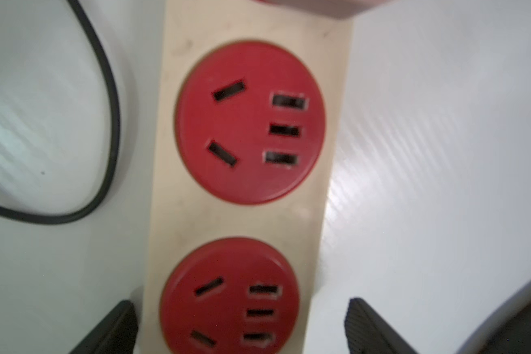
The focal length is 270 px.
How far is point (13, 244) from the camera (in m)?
0.085
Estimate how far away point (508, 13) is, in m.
0.101
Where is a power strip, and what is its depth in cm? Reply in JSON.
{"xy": [212, 18], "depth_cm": 6.9}
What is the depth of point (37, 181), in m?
0.083
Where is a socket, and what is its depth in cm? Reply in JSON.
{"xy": [250, 107], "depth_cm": 7.3}
